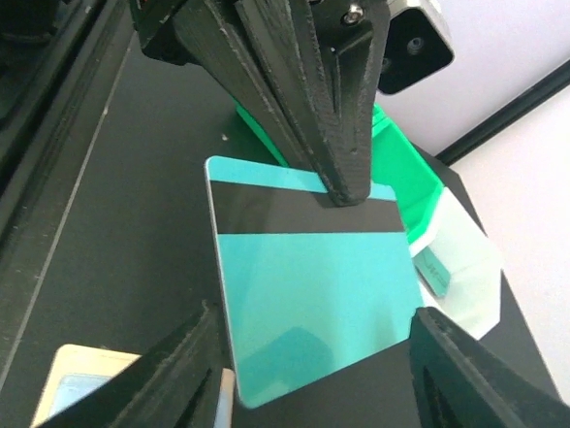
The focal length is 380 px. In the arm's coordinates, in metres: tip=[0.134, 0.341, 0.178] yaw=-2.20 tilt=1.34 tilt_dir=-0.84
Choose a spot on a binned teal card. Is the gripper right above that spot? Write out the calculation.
Binned teal card: at (320, 278)
Going straight down, the gripper lands at: (317, 328)
Gap right in the picture: about -0.003 m
Gap up in the picture: about 0.010 m
Picture right, in the arm's axes = (cos(yaw), sin(yaw)) = (cos(-2.20), sin(-2.20)) = (-0.589, -0.808)
Picture up, in the arm's axes = (-sin(yaw), cos(yaw)) = (0.808, -0.589)
Move = gap right * picture right + gap up * picture up = -0.003 * (-0.589, -0.808) + 0.010 * (0.808, -0.589) = (0.010, -0.003) m
Target = tip + move = (0.134, 0.341) + (0.010, -0.003) = (0.144, 0.338) m
Length of the move = sqrt(0.010^2 + (-0.003)^2) = 0.010 m
Lined up (within 0.02 m)? 0.010 < 0.02, so yes
